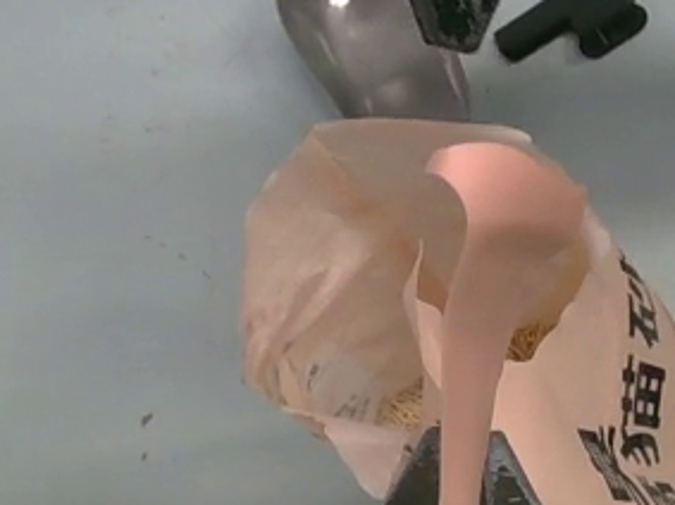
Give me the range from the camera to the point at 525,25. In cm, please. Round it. ~47cm
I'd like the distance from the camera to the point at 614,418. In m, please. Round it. ~0.21m
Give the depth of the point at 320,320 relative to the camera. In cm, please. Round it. ~23cm
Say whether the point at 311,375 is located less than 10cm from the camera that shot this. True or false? False
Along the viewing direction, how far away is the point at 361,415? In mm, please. ~220mm
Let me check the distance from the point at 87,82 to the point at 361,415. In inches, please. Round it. ~17in
